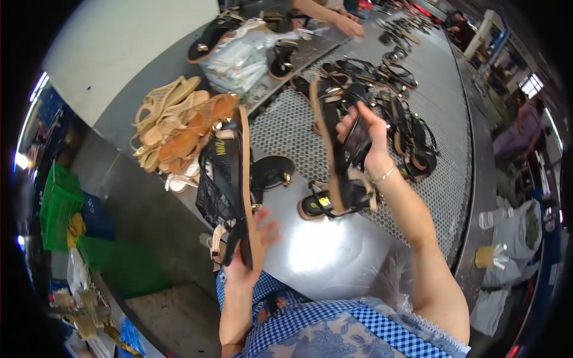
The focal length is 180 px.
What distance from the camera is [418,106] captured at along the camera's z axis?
0.614 m

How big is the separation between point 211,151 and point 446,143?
2.784 feet

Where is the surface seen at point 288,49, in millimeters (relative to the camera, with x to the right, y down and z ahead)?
(-25, -535, 576)

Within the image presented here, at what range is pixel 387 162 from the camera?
0.283 meters

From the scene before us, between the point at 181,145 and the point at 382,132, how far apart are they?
419mm

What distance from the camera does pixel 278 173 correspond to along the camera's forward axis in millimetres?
439

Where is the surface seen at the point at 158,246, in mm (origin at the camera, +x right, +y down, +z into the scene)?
(-1007, 450, 1016)

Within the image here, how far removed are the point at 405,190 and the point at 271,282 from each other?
422 mm

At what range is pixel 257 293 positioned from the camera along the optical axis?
0.459 meters

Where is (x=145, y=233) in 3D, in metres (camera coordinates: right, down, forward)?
(-1.189, 0.386, 1.057)

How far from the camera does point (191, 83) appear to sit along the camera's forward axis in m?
0.408

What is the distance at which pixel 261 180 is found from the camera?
0.426 metres

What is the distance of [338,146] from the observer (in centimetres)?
30.8

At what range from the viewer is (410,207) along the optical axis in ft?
0.957

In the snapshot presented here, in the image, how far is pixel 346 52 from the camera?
688mm

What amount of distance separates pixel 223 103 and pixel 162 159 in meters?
0.219
